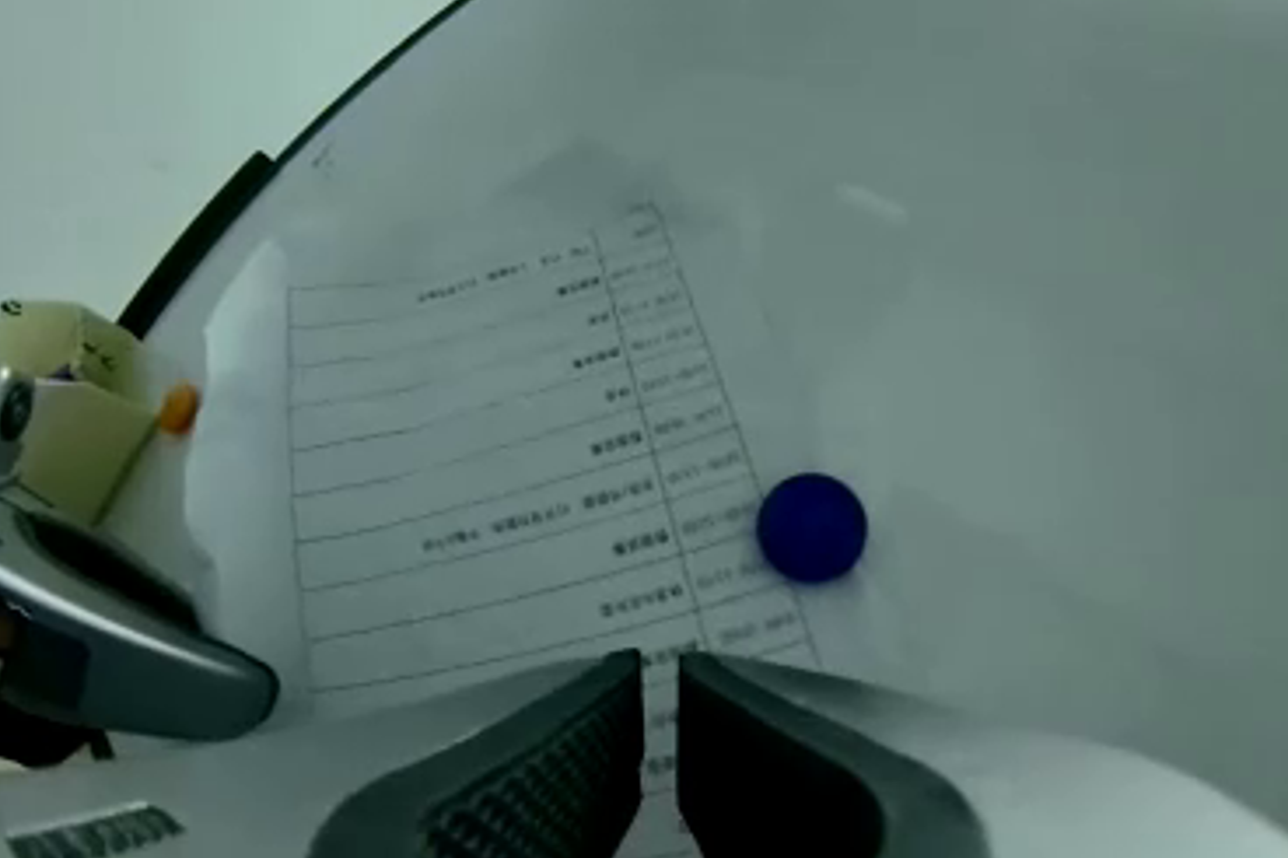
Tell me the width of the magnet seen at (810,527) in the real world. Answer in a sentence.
I'd estimate 2.8 cm.
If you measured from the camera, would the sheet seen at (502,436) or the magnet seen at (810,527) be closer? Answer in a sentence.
The magnet is in front.
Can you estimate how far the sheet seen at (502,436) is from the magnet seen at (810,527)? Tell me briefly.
Looks like 10.2 cm.
